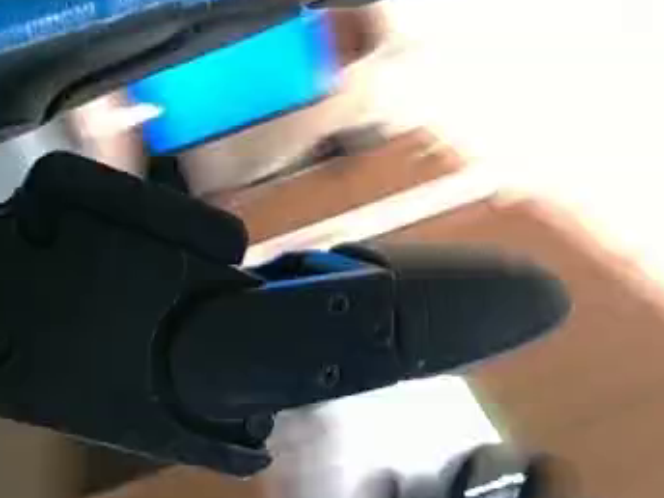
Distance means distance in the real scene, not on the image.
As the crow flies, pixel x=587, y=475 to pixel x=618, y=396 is 1 foot.
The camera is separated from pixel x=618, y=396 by 7 feet.
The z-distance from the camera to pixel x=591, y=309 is 8 feet.
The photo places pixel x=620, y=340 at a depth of 8 feet.
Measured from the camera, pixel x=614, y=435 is 7 feet away.
